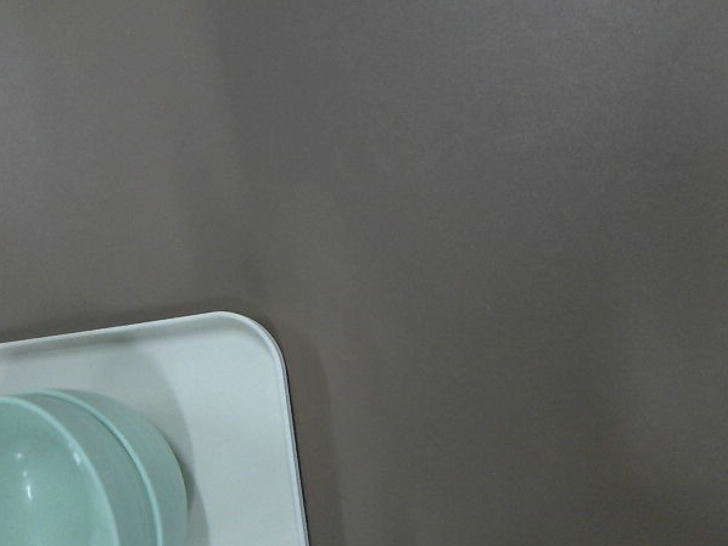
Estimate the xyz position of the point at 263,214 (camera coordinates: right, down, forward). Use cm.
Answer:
(-5.3, -3.1, 29.9)

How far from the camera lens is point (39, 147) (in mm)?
341

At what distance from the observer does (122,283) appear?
325 mm

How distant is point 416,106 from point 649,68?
0.10m

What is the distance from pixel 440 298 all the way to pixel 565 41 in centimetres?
13.0

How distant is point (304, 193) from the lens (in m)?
0.29

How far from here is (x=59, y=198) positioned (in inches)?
13.28

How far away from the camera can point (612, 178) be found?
0.824ft

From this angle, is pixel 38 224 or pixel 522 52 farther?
pixel 38 224

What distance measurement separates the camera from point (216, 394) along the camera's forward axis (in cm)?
30.7

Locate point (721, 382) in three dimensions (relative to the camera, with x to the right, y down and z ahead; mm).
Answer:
(152, 47, 240)

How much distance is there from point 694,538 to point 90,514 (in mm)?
303

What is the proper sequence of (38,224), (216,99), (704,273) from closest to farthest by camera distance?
(704,273)
(216,99)
(38,224)

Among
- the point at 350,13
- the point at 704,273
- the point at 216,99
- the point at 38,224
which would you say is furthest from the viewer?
the point at 38,224

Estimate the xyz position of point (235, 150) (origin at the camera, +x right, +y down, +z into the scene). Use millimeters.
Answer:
(-69, -66, 304)

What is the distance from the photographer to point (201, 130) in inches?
12.18

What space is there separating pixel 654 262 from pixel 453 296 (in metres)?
0.09

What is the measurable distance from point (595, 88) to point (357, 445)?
204mm

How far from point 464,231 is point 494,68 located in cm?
7.7

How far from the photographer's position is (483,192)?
0.27 metres

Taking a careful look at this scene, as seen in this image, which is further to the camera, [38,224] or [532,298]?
[38,224]

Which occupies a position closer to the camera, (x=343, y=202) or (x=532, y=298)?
(x=532, y=298)

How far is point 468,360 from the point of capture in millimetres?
270
